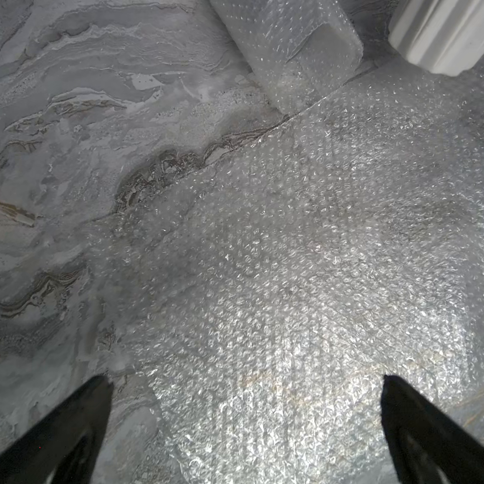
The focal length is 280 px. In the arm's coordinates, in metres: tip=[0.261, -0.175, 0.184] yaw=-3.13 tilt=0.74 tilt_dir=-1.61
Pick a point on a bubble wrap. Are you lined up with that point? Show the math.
Bubble wrap: at (347, 256)
Spot straight below the gripper: (241, 348)
Offset right in the image ≈ 0.107 m
Offset up in the image ≈ 0.083 m
Image right, in the arm's axes = (cos(yaw), sin(yaw)) = (cos(-3.13), sin(-3.13)) = (-1.000, -0.012)
Image up, in the arm's axes = (-sin(yaw), cos(yaw)) = (0.012, -1.000)
Move = offset right × image right + offset up × image up = 0.107 × (-1.000, -0.012) + 0.083 × (0.012, -1.000) = (-0.106, -0.084) m
Goal = tip + move = (0.261, -0.175) + (-0.106, -0.084) = (0.155, -0.259) m
Length of the move = √((-0.106)² + (-0.084)²) = 0.135 m
Lined up (within 0.02 m)? 0.135 ≥ 0.02, so no
